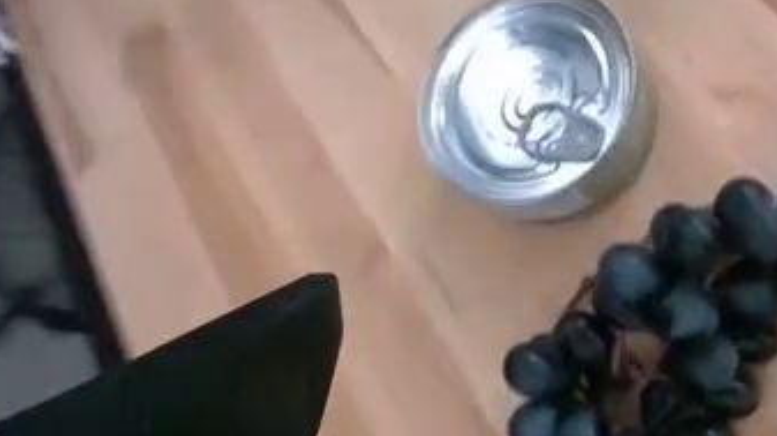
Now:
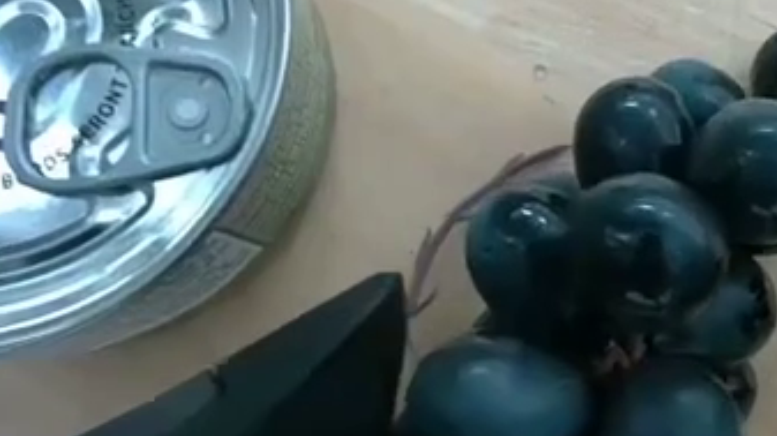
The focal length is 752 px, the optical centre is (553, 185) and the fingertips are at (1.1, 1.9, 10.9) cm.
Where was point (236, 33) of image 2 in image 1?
[610, 112]
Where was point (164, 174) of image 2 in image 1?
[565, 159]
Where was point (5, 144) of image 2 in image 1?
[519, 131]
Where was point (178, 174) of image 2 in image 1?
[570, 161]
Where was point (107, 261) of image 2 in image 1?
[536, 185]
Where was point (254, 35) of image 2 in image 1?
[614, 116]
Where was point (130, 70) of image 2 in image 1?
[566, 117]
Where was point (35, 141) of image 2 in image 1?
[529, 134]
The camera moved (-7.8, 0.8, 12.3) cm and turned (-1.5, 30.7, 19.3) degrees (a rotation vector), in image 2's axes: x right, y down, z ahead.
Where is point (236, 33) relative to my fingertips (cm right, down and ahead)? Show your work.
Match in image 1: (610, 112)
Lens distortion: small
With the camera's turn undone = (610, 112) rotated by (1.5, -30.7, -19.3) degrees = (152, 140)
Disparity in y = 140 − 33 = 107 px
Pixels from centre = 140 − 185 = -45 px
Depth = (focal length × move down − pixels from centre × move ahead) ÷ disparity = (752 × 0.8 − (-45) × 12.3) ÷ 107 = (601.6 − (-553.5)) ÷ 107 = 1155.1 ÷ 107 = 10.8 cm
Right of the camera = (x − centre x) × depth ÷ focal length = (236 − 553) × 10.8 ÷ 752 = -4.6 cm
Down from the camera = (y − centre y) × depth ÷ focal length = (33 − 185) × 10.8 ÷ 752 = -2.2 cm
From the fingertips = (right, down, depth) − fingertips = (-4.6, -2.2, 10.8) − (1.1, 1.9, 10.9) = (-5.7, -4.1, -0.1) cm
Between the fingers? no
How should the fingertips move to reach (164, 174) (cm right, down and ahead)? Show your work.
Match in image 1: (565, 159)
Lens distortion: small
With the camera's turn undone = (565, 159) rotated by (1.5, -30.7, -19.3) degrees = (116, 207)
Disparity in x = 116 − 164 = -48 px
Pixels from centre = 116 − 553 = -437 px
Depth = (focal length × move right − pixels from centre × move ahead) ÷ disparity = (752 × (-7.8) − (-437) × 12.3) ÷ (-48) = (-5865.6 − (-5375.1)) ÷ (-48) = -490.5 ÷ (-48) = 10.2 cm
Right of the camera = (x − centre x) × depth ÷ focal length = (164 − 553) × 10.2 ÷ 752 = -5.3 cm
Down from the camera = (y − centre y) × depth ÷ focal length = (174 − 185) × 10.2 ÷ 752 = -0.1 cm
From the fingertips = (right, down, depth) − fingertips = (-5.3, -0.1, 10.2) − (1.1, 1.9, 10.9) = (-6.4, -2.0, -0.7) cm
Between the fingers? no
